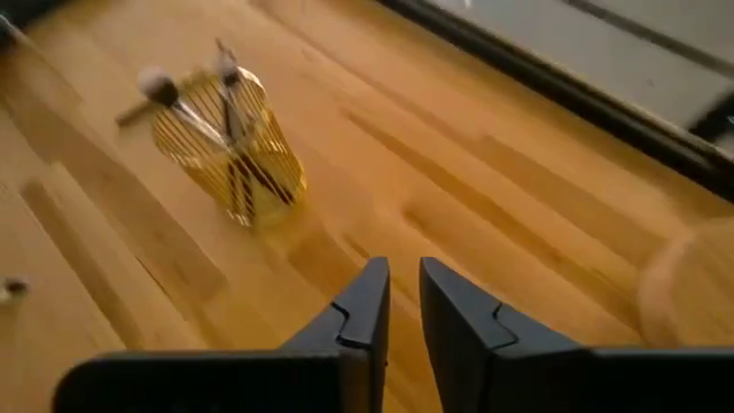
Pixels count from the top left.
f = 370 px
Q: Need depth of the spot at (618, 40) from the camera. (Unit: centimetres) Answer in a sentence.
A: The distance between the lens and the spot at (618, 40) is 141.1 cm.
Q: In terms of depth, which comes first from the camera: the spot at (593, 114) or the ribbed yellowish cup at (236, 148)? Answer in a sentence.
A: Comparing the spot at (593, 114) with the ribbed yellowish cup at (236, 148), the nearer to the camera is the ribbed yellowish cup at (236, 148).
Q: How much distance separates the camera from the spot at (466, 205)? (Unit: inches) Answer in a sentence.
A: Relative to the camera, the spot at (466, 205) sits at a depth of 12.2 in.
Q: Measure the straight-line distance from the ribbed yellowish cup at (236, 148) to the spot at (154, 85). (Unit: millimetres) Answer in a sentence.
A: The direct distance between the ribbed yellowish cup at (236, 148) and the spot at (154, 85) works out to 63 mm.
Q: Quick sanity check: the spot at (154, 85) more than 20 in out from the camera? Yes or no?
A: No
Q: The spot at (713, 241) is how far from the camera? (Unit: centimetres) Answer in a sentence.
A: From the lens, the spot at (713, 241) is about 24.7 cm away.
